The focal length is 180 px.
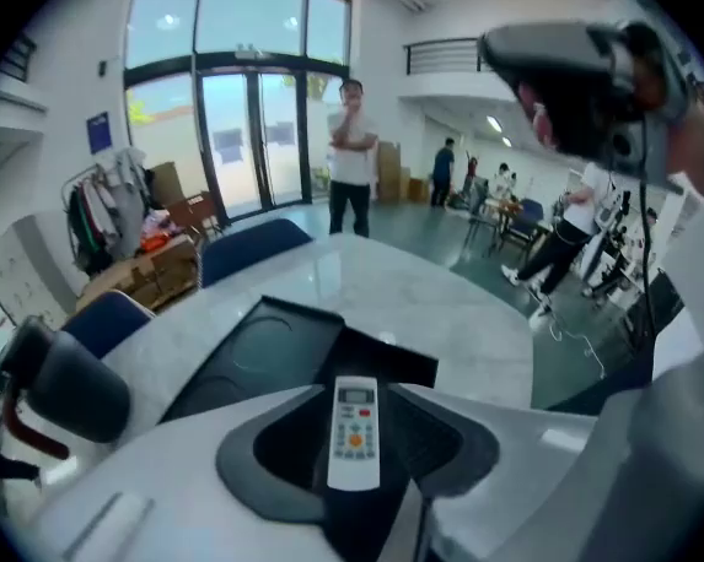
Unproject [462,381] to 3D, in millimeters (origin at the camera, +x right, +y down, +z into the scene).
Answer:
(166, 148, 230)

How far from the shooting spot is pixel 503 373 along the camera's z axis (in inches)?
9.06

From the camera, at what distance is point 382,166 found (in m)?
3.293

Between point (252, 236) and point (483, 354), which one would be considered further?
point (252, 236)

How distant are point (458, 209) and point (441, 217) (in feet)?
3.693

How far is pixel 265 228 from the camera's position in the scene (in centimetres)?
49.5

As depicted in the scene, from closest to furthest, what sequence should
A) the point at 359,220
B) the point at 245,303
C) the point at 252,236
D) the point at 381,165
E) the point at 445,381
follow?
the point at 445,381, the point at 245,303, the point at 252,236, the point at 359,220, the point at 381,165

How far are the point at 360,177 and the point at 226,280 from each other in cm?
129.7

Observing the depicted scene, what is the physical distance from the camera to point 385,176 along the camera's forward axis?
3430 mm

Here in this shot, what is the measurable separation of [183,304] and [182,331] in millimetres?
93

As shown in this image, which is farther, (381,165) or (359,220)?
(381,165)

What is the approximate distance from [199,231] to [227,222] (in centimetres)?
58.1

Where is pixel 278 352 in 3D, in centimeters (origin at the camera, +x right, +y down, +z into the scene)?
(-8.9, 8.6, 20.4)

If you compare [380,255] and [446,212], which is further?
[446,212]

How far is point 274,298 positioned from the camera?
26.8 centimetres

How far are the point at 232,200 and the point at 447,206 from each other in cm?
410.6

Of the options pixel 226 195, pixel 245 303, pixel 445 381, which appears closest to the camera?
pixel 445 381

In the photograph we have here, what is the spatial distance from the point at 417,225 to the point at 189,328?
288.1 cm

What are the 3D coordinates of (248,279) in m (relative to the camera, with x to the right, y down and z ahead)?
(-0.253, -0.007, 0.422)

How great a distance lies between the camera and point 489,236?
102.10 inches

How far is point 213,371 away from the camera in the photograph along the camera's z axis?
0.177m

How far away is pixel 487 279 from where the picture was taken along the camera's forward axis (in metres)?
1.655

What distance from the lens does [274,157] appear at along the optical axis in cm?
249.0
